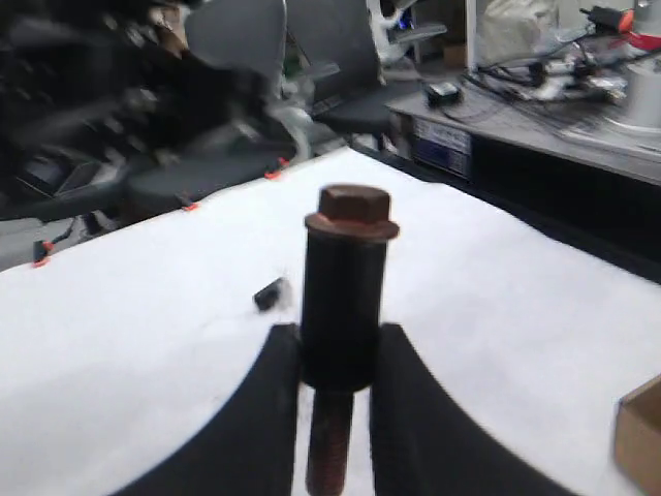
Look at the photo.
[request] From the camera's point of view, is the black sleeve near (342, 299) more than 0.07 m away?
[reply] yes
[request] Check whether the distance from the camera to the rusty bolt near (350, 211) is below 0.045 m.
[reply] no
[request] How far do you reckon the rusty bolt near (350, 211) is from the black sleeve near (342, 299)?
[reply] 0.018 m
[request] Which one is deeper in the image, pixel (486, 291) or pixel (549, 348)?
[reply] pixel (486, 291)
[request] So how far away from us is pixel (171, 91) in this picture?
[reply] 0.258 m
